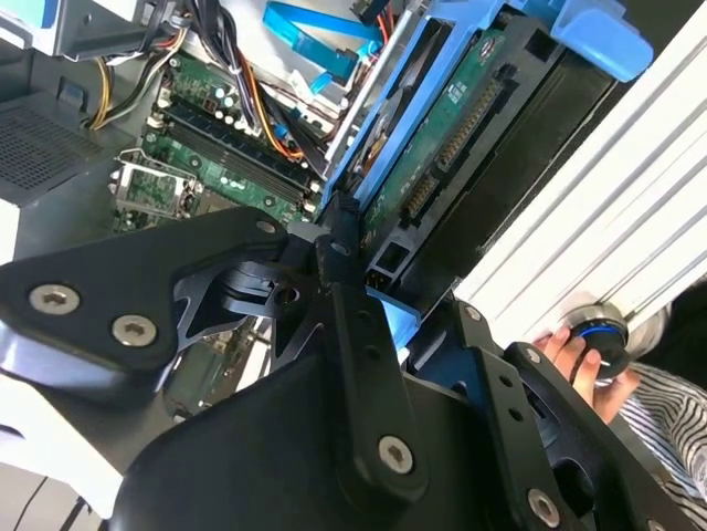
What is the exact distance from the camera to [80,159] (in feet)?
1.122

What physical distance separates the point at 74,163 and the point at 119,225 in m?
0.118

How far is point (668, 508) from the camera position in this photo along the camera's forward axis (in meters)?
0.086

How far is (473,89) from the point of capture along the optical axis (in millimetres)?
105

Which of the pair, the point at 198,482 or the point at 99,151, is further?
the point at 99,151

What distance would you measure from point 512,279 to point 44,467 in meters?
0.446

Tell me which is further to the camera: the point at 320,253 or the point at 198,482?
the point at 320,253

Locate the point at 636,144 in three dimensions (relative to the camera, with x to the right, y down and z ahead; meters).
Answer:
(0.247, -0.102, 0.375)

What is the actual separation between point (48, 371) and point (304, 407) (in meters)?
0.039

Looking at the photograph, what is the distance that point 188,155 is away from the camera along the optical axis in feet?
1.306

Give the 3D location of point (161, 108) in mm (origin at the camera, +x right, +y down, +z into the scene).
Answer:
(-155, -125, 354)

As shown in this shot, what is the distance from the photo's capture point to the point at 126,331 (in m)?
0.069

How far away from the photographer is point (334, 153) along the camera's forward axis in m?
0.251

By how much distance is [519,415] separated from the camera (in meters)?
0.089

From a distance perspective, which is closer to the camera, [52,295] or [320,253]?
[52,295]

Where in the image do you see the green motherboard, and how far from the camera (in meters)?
(211, 144), 0.370 meters

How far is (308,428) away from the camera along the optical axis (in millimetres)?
72

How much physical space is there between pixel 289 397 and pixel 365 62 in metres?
0.258
